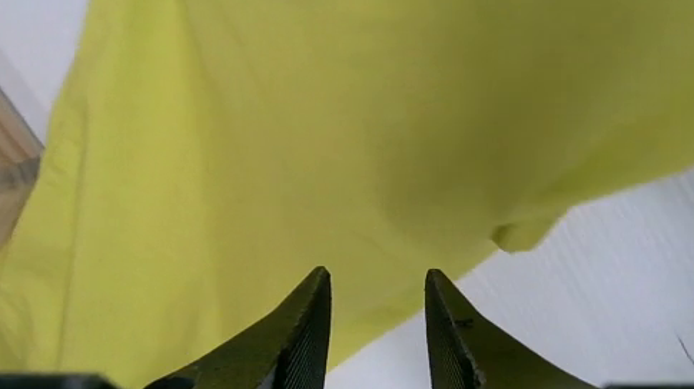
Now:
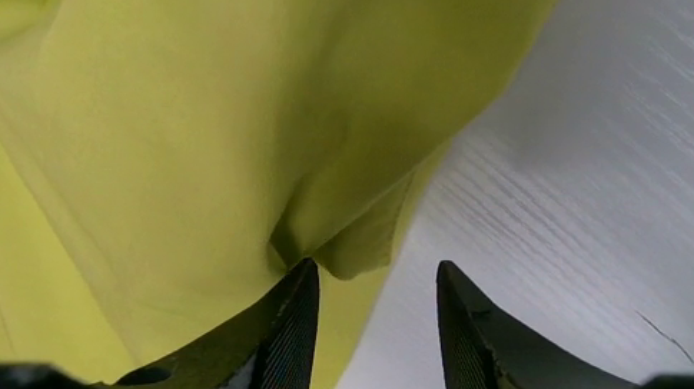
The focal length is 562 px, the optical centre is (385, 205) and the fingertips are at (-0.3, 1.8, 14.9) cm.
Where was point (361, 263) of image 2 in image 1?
[522, 242]
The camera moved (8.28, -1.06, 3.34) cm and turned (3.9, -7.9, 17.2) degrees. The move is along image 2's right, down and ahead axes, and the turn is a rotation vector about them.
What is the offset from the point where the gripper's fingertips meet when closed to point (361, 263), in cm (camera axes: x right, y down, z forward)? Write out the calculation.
Same point in image 1: (522, 242)
Lens distortion: small
Without the rotation = (522, 242) rotated by (-3.9, 7.9, -17.2) degrees = (618, 226)
Disparity in x = 618 − 361 = 257 px
Pixels from centre = 618 − 385 = 233 px
Depth = (focal length × move right − pixels from centre × move ahead) ÷ disparity = (562 × 8.28 − 233 × 3.34) ÷ 257 = (4653.36 − 778.22) ÷ 257 = 3875.14 ÷ 257 = 15.1 cm
Right of the camera = (x − centre x) × depth ÷ focal length = (361 − 385) × 15.1 ÷ 562 = -0.6 cm
Down from the camera = (y − centre y) × depth ÷ focal length = (263 − 205) × 15.1 ÷ 562 = 1.6 cm
From the fingertips = (right, down, depth) − fingertips = (-0.6, 1.6, 15.1) − (-0.3, 1.8, 14.9) = (-0.3, -0.2, 0.2) cm
Would the fingertips close on that exact spot? yes
